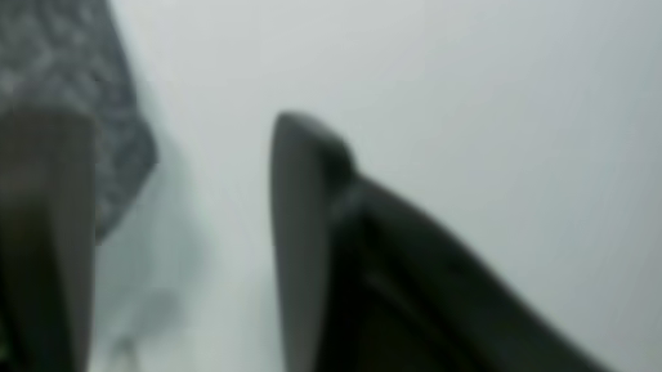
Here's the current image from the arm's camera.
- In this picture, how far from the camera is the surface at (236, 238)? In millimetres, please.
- 176 millimetres
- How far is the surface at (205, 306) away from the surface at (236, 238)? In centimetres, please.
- 1.9 centimetres
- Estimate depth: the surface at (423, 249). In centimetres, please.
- 8.4 centimetres
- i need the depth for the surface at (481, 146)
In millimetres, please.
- 213 millimetres
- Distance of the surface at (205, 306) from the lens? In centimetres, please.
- 17.2 centimetres
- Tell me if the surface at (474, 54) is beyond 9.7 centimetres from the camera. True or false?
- true
